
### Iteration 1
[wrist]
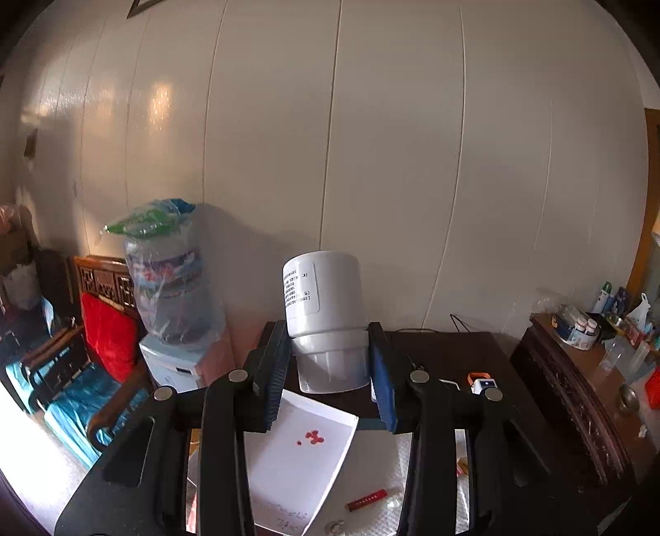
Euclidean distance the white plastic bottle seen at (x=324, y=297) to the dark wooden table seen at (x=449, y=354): 31.5 inches

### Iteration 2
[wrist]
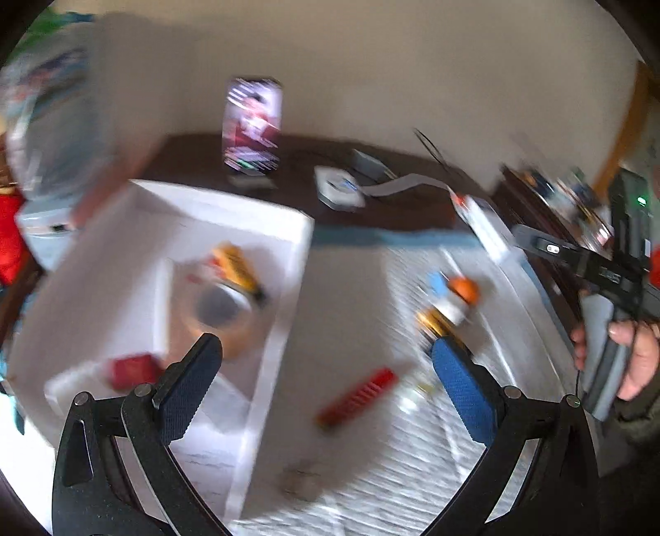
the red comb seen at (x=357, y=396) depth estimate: 7.3 inches
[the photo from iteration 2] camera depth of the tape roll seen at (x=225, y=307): 6.9 inches
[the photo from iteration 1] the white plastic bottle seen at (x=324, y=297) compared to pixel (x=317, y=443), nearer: the white plastic bottle seen at (x=324, y=297)

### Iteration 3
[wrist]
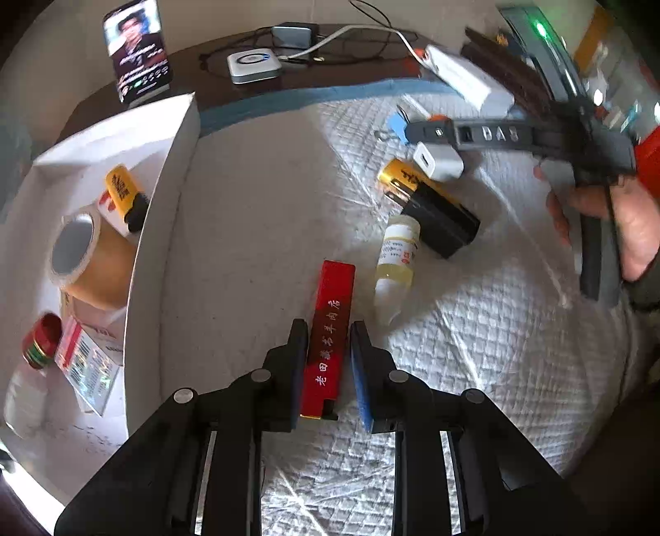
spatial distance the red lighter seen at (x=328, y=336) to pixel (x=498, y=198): 7.5 inches
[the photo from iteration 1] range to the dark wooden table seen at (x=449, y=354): 29.0 inches

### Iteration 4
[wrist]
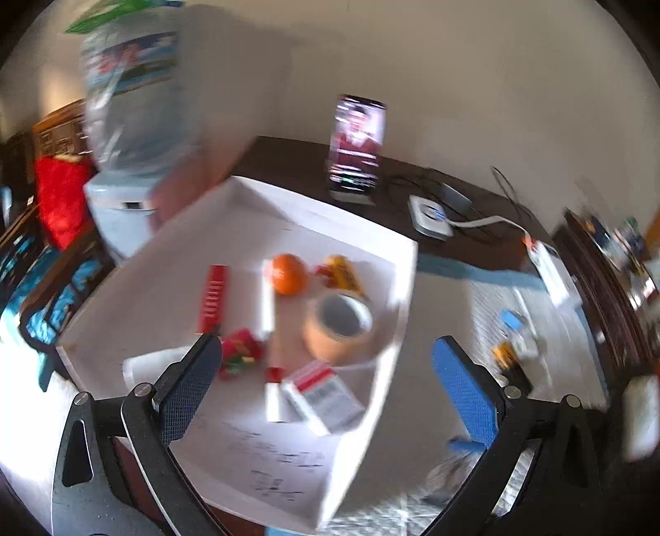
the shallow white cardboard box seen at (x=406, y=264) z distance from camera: 10.7 inches
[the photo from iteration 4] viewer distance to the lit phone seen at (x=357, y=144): 14.2 inches
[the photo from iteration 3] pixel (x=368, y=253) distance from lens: 5.9 inches
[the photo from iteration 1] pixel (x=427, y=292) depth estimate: 32.2 inches
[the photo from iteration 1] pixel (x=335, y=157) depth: 26.5 inches
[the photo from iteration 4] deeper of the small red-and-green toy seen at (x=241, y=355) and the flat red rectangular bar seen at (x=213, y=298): the flat red rectangular bar
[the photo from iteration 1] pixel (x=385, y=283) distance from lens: 32.0 inches
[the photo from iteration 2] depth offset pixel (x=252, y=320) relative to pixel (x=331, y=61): -10.6 inches
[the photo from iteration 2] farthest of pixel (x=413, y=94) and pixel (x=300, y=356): pixel (x=413, y=94)
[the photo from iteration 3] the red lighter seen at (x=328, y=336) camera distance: 4.6 inches
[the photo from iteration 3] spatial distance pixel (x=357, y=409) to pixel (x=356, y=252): 3.5 inches
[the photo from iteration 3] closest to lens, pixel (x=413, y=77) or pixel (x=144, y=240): pixel (x=144, y=240)
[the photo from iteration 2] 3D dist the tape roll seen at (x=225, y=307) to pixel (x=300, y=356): 3.1 inches
